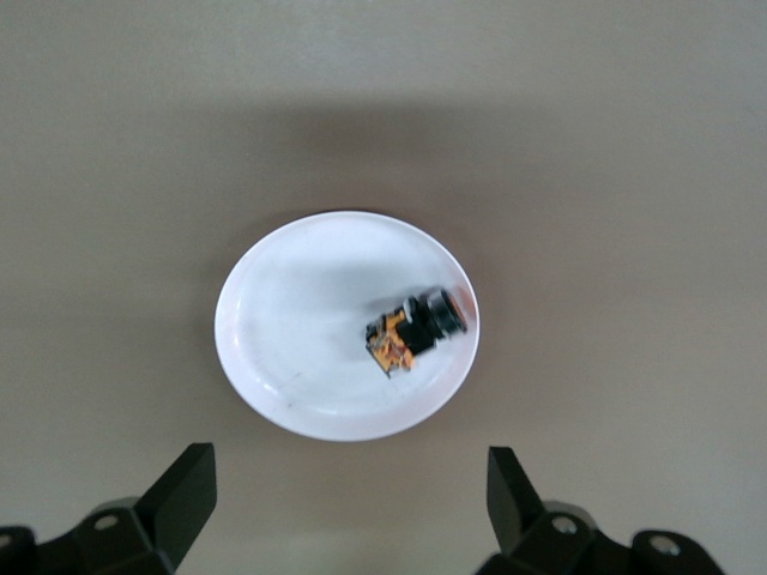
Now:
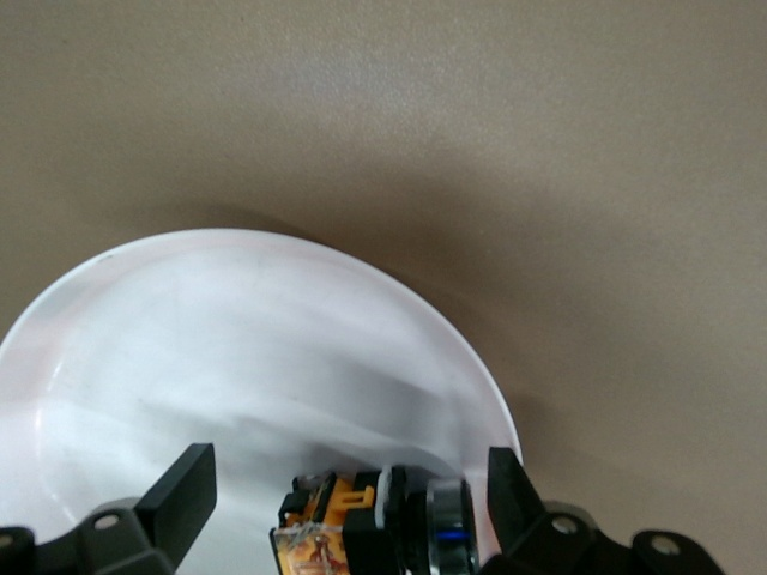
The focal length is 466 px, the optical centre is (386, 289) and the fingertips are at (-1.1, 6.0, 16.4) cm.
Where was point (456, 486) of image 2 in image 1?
[439, 295]
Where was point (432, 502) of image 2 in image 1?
[431, 305]
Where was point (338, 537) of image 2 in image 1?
[395, 334]
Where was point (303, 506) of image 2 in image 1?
[375, 332]
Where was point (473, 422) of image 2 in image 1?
[436, 262]
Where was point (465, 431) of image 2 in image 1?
[433, 268]
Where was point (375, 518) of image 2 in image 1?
[408, 319]
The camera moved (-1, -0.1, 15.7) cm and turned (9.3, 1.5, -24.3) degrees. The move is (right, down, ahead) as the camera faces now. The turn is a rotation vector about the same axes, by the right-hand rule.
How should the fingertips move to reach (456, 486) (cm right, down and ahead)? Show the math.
Match in image 1: (439, 295)
Lens distortion: small
With the camera's turn undone = (439, 295) rotated by (-9.3, -1.5, 24.3) degrees = (405, 388)
Shift in y = 388 - 486 = -98 px
Pixels from centre = 388 - 289 = 99 px
Depth = (focal length * move down - pixels from centre * move ahead) / shift = (466 * (-0.1) - 99 * 15.7) / (-98) = (-46.6 - 1554.3) / (-98) = -1600.9 / (-98) = 16.3 cm
Right of the camera = (x - centre x) * depth / focal length = (456 - 386) * 16.3 / 466 = 2.4 cm
Down from the camera = (y - centre y) * depth / focal length = (486 - 289) * 16.3 / 466 = 6.9 cm
Offset = (right, down, depth) - fingertips = (2.4, 6.9, 16.3) - (-1.1, 6.0, 16.4) = (3.5, 0.9, -0.1) cm
If I closed now, would that point be between the fingertips? maybe
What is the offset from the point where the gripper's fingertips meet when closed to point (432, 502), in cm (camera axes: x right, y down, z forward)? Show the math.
Match in image 1: (431, 305)
Lens distortion: small
With the camera's turn undone = (431, 305) rotated by (-9.3, -1.5, 24.3) degrees = (393, 394)
Shift in y = 394 - 502 = -108 px
Pixels from centre = 394 - 289 = 105 px
Depth = (focal length * move down - pixels from centre * move ahead) / shift = (466 * (-0.1) - 105 * 15.7) / (-108) = (-46.6 - 1648.5) / (-108) = -1695.1 / (-108) = 15.7 cm
Right of the camera = (x - centre x) * depth / focal length = (432 - 386) * 15.7 / 466 = 1.5 cm
Down from the camera = (y - centre y) * depth / focal length = (502 - 289) * 15.7 / 466 = 7.2 cm
Offset = (right, down, depth) - fingertips = (1.5, 7.2, 15.7) - (-1.1, 6.0, 16.4) = (2.6, 1.2, -0.7) cm
If I closed now, would that point be between the fingertips? maybe
